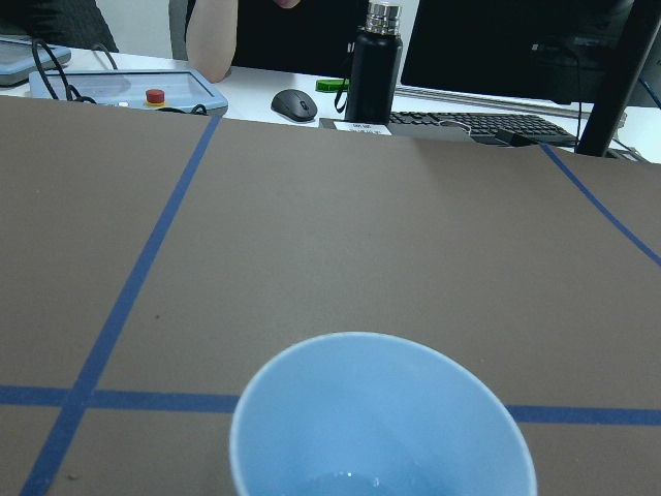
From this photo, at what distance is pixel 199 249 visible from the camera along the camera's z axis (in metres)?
0.327

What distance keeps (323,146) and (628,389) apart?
35.7cm

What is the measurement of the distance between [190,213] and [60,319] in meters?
0.132

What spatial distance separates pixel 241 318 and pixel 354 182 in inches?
8.48

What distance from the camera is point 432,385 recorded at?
0.159 metres

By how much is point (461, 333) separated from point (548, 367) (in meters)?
0.051

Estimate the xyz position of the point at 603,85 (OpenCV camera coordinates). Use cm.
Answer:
(36.8, -21.8, 64.1)

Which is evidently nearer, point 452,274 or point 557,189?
point 452,274

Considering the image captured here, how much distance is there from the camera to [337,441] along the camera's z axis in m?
0.180

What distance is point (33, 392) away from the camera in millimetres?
218

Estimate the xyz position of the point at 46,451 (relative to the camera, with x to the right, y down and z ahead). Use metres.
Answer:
(-0.117, 0.084, 0.195)

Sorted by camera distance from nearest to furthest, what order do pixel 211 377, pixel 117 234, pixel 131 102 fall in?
pixel 211 377 → pixel 117 234 → pixel 131 102

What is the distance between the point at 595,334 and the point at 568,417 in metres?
0.082

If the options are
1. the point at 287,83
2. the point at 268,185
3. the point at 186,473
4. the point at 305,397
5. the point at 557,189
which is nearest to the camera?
the point at 305,397

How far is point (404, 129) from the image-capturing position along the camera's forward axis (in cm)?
68.9

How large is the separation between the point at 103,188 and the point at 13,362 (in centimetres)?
18.4

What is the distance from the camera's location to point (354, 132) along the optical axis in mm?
563

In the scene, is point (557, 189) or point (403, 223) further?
point (557, 189)

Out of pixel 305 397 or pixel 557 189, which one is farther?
pixel 557 189

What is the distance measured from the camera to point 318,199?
0.410m

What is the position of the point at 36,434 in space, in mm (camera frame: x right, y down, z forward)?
(-124, 80, 201)

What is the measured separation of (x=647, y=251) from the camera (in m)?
0.407

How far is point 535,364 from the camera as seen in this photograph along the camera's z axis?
0.899 ft
